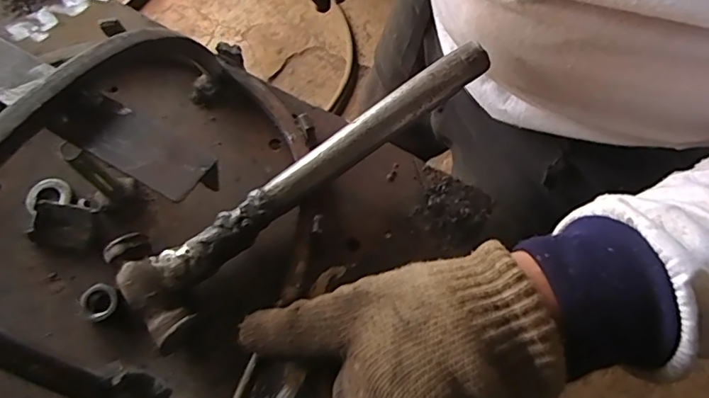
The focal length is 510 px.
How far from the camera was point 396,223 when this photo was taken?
296mm

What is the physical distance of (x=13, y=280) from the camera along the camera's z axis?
270 millimetres

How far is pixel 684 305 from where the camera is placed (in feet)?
0.653

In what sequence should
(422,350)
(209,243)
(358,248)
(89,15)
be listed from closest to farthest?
(422,350)
(209,243)
(358,248)
(89,15)

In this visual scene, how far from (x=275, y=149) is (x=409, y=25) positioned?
298 mm

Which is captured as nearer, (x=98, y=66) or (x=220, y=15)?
(x=98, y=66)

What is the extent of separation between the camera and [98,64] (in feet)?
0.690

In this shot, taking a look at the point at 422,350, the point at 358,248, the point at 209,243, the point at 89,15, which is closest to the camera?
the point at 422,350

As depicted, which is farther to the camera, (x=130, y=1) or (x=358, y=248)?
(x=130, y=1)

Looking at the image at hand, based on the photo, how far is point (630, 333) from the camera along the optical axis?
215 mm

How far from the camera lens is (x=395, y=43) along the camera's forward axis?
587 millimetres

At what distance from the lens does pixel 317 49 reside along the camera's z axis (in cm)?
136.5

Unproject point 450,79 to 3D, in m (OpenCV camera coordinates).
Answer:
(0.055, -0.069, 0.291)

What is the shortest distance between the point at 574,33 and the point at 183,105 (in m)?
0.229

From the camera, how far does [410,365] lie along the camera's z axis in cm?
19.3

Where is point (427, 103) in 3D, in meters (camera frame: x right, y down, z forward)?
(0.042, -0.055, 0.290)

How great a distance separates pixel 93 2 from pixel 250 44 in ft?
3.419

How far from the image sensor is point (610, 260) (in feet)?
0.693

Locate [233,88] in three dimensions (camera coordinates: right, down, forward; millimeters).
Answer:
(-76, -70, 318)

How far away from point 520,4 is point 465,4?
0.169 ft

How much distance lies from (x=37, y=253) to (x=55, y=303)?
3.1 centimetres

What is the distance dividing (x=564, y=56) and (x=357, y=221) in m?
0.148

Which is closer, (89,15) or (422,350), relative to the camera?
(422,350)
